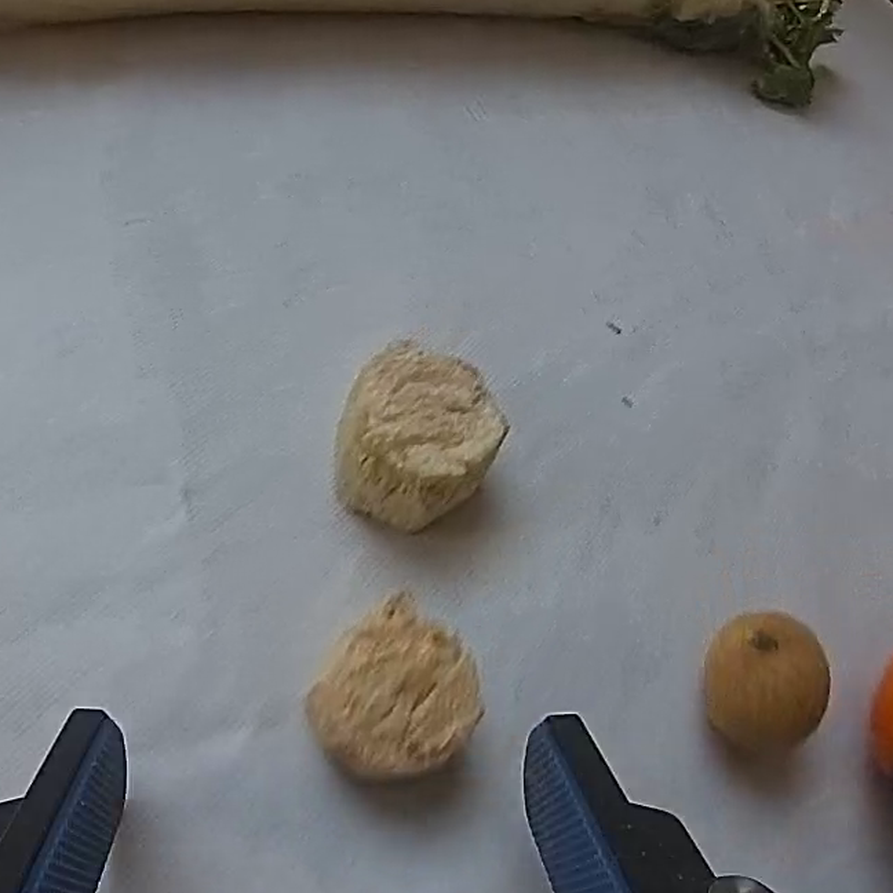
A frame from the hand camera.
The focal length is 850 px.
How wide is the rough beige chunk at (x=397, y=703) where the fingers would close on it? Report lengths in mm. Approx. 26 mm.
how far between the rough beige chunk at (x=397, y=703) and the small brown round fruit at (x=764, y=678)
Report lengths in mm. Approx. 64 mm.
